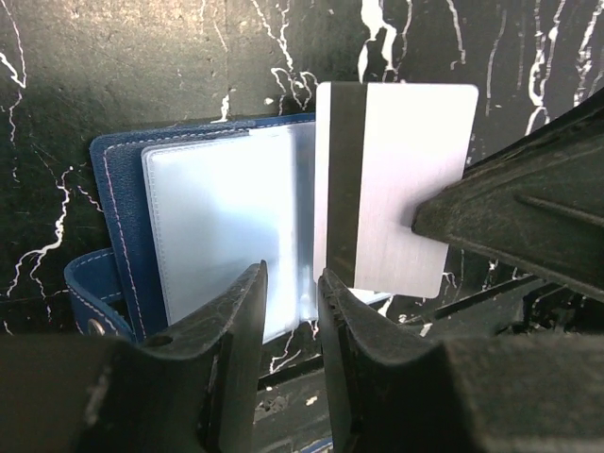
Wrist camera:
Q1. Estimate how far from the lens pixel (444, 329) is.
a. 39 cm
b. 27 cm
A1. b

Q2. the depth at the silver credit card at (401, 189)?
a. 48 cm
b. 26 cm
c. 14 cm
A2. c

Q3. Using depth, how far is the silver credit card at (401, 189) from pixel (444, 329)?
a. 2 cm
b. 8 cm
c. 18 cm
d. 4 cm
A3. c

